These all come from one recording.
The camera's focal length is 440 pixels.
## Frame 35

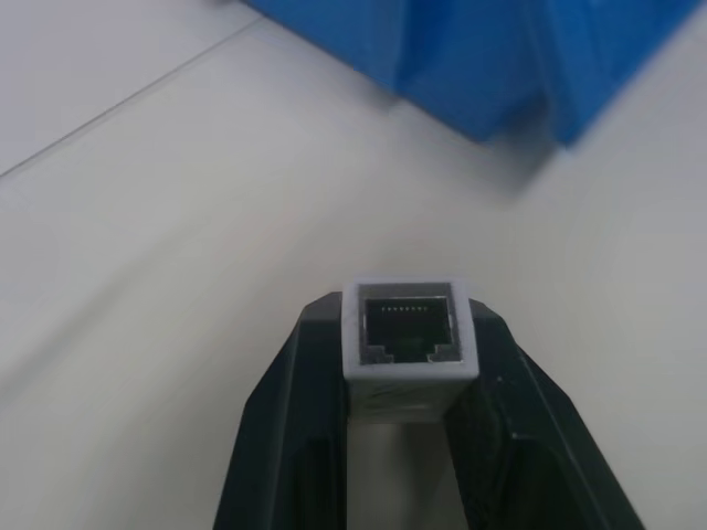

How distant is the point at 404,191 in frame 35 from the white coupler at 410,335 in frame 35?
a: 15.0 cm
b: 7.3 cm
b
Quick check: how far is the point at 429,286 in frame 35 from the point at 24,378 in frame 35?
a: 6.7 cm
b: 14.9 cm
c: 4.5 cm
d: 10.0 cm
d
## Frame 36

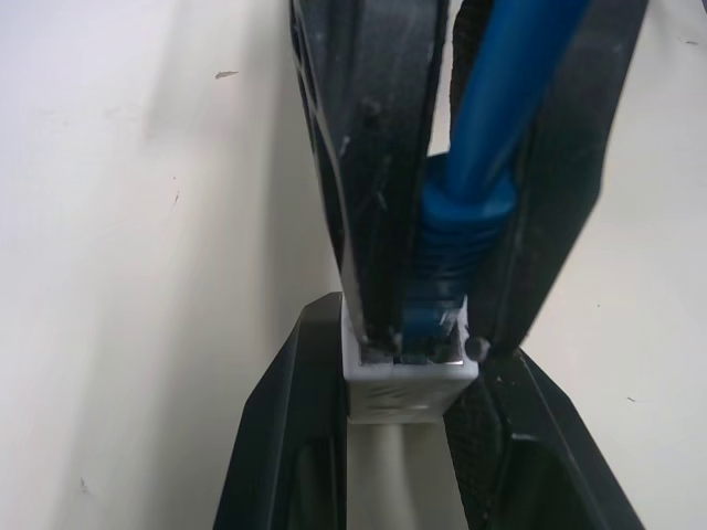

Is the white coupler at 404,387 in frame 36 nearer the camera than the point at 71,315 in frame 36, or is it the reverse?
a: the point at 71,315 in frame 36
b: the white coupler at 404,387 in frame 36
b
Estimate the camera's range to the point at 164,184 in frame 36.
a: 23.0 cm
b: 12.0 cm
b
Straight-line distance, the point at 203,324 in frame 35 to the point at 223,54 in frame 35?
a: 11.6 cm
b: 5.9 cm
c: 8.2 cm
a
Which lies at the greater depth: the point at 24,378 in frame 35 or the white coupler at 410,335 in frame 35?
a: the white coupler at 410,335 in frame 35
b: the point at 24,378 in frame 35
b
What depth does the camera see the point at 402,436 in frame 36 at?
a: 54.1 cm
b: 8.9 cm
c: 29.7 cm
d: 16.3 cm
b
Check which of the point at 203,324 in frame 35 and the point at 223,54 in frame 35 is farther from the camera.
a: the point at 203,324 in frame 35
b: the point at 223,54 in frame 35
b
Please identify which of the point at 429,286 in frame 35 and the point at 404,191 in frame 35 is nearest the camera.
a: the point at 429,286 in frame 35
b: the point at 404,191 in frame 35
a
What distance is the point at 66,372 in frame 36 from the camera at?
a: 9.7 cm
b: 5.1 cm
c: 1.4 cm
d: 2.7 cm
a
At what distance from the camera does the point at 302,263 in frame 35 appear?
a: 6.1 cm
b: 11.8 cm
b
